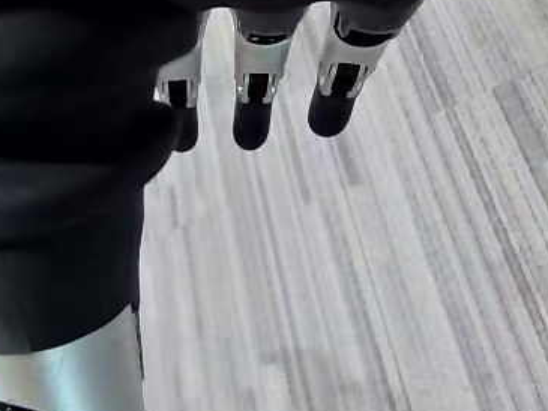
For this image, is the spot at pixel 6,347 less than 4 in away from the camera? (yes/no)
Yes.
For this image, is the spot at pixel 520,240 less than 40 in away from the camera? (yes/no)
Yes.
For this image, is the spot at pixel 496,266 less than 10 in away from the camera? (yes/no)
No.
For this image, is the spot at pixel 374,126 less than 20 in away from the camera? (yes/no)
No.
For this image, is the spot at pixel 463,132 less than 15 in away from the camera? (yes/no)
No.
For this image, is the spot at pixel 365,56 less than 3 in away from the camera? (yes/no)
No.
